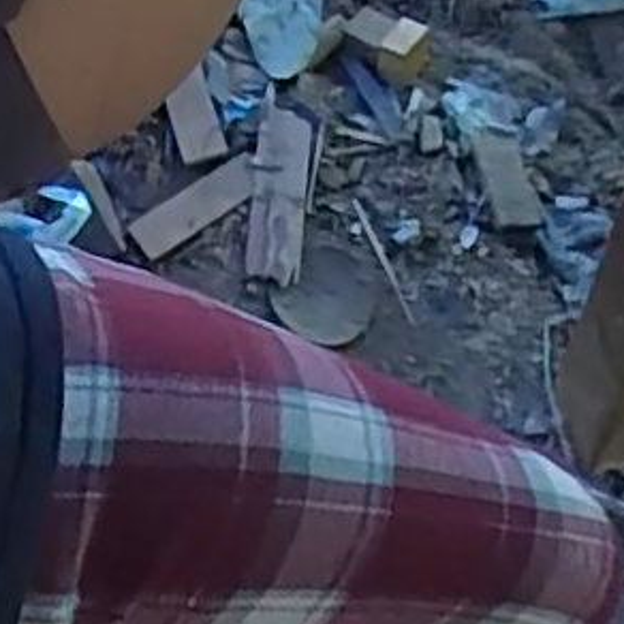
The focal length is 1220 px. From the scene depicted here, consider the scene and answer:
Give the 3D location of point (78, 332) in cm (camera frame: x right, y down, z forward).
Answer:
(-10.1, 0.9, 52.2)

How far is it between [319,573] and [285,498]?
0.173 ft

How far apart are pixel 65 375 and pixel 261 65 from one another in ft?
2.522

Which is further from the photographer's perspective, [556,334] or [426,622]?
[556,334]

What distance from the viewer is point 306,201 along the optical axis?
3.881 ft

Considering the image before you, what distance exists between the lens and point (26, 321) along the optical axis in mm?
511

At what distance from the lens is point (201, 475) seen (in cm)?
52.8

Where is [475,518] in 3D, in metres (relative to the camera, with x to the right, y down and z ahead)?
(0.077, 0.097, 0.601)

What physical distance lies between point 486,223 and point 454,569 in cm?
62.4

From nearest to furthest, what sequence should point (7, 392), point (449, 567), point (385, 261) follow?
point (7, 392)
point (449, 567)
point (385, 261)

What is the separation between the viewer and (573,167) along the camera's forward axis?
1240mm

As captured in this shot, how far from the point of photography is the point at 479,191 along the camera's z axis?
47.06 inches

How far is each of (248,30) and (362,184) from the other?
0.654ft

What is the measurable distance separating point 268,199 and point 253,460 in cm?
64.8

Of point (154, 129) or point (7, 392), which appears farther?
point (154, 129)

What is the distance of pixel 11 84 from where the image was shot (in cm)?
30.1

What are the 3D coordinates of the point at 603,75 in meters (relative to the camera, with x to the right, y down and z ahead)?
(0.303, -0.247, 1.292)

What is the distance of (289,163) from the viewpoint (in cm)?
118.1

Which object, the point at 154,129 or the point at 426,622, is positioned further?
the point at 154,129

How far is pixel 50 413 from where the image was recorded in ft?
1.668

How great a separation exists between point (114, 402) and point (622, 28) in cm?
94.9

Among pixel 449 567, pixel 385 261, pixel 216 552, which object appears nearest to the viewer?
pixel 216 552

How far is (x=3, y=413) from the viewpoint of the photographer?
1.630 feet
